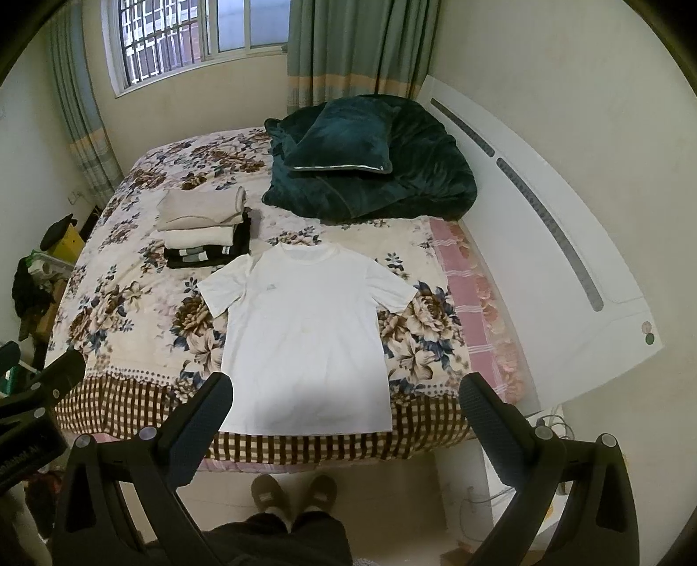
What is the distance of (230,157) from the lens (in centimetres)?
103.3

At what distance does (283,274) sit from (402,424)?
47.9 centimetres

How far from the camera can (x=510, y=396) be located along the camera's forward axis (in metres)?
0.584

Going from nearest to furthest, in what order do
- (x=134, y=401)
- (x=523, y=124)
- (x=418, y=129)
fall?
(x=134, y=401), (x=523, y=124), (x=418, y=129)

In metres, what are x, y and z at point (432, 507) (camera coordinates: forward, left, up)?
(0.697, -0.310, -0.814)

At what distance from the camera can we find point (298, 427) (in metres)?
0.493

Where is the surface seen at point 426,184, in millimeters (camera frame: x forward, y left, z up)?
(818, -253, 321)

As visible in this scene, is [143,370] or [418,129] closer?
[143,370]

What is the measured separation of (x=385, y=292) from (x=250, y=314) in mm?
350

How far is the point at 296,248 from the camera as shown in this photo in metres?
0.773

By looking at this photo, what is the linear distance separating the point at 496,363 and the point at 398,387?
0.298 metres

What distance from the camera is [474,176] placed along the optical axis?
0.874 metres

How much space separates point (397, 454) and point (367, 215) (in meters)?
0.708

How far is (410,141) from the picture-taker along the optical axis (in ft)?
2.826

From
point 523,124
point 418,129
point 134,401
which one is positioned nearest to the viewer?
point 134,401

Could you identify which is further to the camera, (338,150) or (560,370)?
(338,150)

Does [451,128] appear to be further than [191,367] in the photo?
Yes

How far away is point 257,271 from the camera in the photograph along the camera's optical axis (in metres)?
0.711

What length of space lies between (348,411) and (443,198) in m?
0.735

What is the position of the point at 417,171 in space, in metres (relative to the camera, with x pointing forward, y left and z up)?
(0.797, -0.218, 0.359)

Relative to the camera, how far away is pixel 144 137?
1.203 meters

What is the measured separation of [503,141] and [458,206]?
0.305m

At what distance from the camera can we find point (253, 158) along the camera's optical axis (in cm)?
102.9
